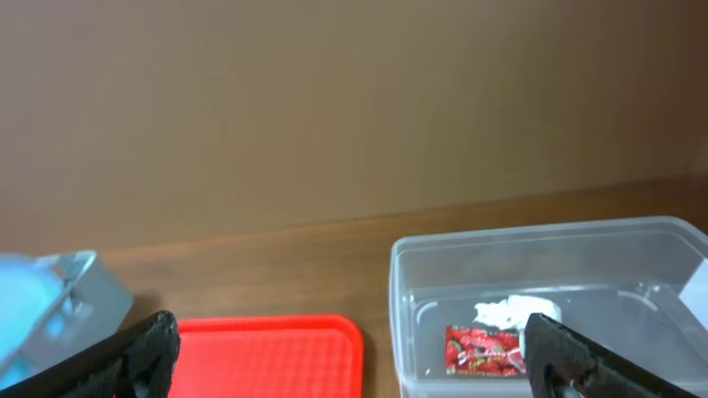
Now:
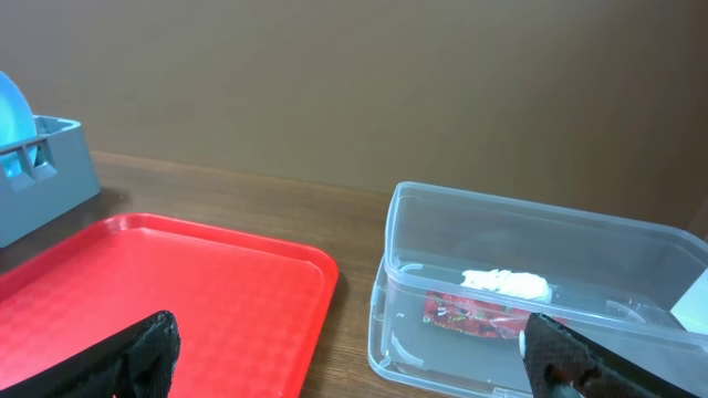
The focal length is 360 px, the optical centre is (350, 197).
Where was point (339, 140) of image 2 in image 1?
[329, 183]
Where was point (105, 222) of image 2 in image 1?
hidden
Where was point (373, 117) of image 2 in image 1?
[355, 155]
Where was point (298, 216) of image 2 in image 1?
[313, 273]
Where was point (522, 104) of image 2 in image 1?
[497, 104]
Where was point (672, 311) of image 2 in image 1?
[681, 296]
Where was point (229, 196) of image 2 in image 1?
[246, 267]
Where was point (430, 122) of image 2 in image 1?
[411, 143]
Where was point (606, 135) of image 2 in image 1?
[590, 108]
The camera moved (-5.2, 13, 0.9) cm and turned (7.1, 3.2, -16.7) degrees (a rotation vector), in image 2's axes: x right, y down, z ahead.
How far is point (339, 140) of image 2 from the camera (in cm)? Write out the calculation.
Same point in image 1: (329, 183)
Lens distortion: small
Corrected for the turn = (329, 183) rotated by (-7.1, -3.2, 16.7) degrees = (307, 219)
Parallax in y = 219 − 140 = 79 px
Pixels from centre = 219 − 197 = 22 px
Depth = (focal length × move down − pixels from centre × move ahead) ÷ parallax = (360 × 13 − 22 × 0.9) ÷ 79 = (4680 − 19.8) ÷ 79 = 4660.2 ÷ 79 = 59.0 cm
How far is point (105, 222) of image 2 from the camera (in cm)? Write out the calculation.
Same point in image 1: hidden, so can't triangulate
Depth by eye ≈ 43.2 cm
